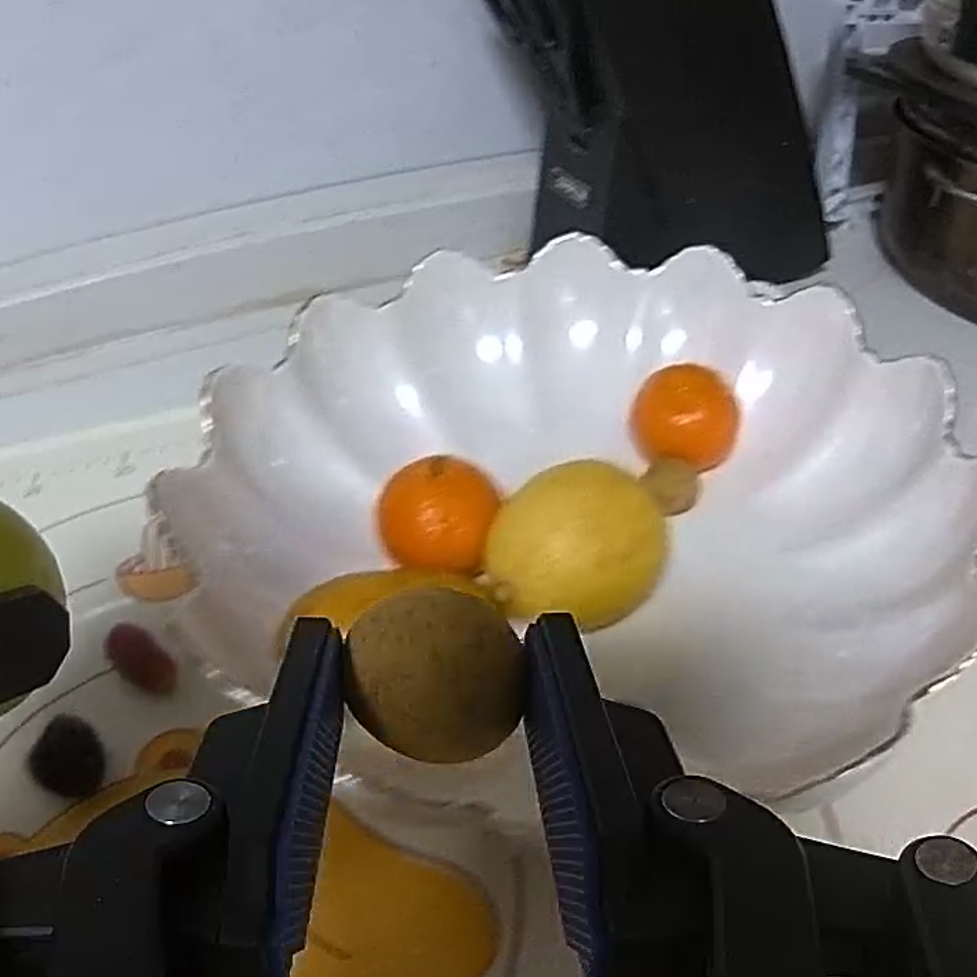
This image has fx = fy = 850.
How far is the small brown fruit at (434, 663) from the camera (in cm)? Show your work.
True size ~ 2.5 cm
Edges: (434, 585), (434, 763)
Size in pixels = 763 - 585 = 178 px
Depth = focal length * true size / size in pixels = 850 * 2.5 / 178 = 11.9 cm
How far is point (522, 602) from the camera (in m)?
0.26
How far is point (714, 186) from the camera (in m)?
0.42
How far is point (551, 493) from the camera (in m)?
0.27
